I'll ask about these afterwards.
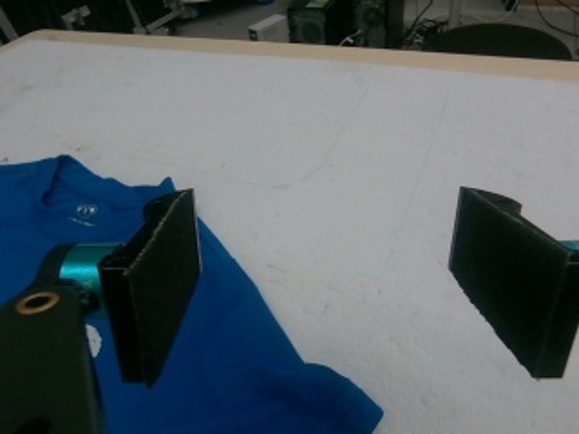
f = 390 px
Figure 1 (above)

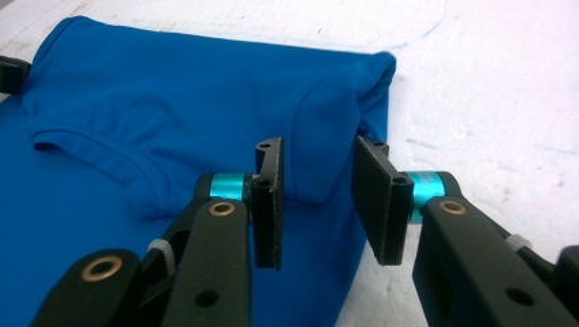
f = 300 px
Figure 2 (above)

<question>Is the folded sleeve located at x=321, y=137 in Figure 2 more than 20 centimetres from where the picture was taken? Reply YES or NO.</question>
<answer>NO</answer>
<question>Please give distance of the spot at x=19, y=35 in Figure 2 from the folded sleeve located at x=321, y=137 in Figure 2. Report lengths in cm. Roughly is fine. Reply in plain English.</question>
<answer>The real-world distance between the spot at x=19, y=35 in Figure 2 and the folded sleeve located at x=321, y=137 in Figure 2 is approximately 44 centimetres.</answer>
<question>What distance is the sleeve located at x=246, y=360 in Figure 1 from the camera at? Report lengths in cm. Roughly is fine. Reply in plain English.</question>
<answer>Seen from the camera, the sleeve located at x=246, y=360 in Figure 1 lies at a depth of 19 centimetres.</answer>
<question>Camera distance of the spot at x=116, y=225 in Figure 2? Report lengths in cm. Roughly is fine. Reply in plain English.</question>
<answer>Looking through the camera, the spot at x=116, y=225 in Figure 2 is about 15 centimetres away.</answer>
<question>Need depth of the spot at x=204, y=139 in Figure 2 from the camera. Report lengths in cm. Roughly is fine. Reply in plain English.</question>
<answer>The spot at x=204, y=139 in Figure 2 lies at roughly 17 centimetres from the camera.</answer>
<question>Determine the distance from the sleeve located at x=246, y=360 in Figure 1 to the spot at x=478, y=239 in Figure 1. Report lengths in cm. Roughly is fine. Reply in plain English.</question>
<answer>The Euclidean distance from the sleeve located at x=246, y=360 in Figure 1 to the spot at x=478, y=239 in Figure 1 measures 13 centimetres.</answer>
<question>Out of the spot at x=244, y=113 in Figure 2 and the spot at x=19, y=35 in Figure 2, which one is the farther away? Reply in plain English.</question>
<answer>Depth comparison of the spot at x=244, y=113 in Figure 2 and the spot at x=19, y=35 in Figure 2: the farther is the spot at x=19, y=35 in Figure 2.</answer>
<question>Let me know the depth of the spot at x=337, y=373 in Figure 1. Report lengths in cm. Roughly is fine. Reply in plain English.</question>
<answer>The spot at x=337, y=373 in Figure 1 appears at a camera distance of 18 centimetres.</answer>
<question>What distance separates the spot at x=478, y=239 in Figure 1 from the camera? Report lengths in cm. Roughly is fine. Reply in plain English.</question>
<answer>Along the camera's viewing axis, the spot at x=478, y=239 in Figure 1 is 9 centimetres out.</answer>
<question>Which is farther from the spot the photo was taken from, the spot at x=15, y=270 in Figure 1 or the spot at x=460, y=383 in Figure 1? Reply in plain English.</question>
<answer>Between the spot at x=15, y=270 in Figure 1 and the spot at x=460, y=383 in Figure 1, the greater distance from the camera belongs to the spot at x=15, y=270 in Figure 1.</answer>
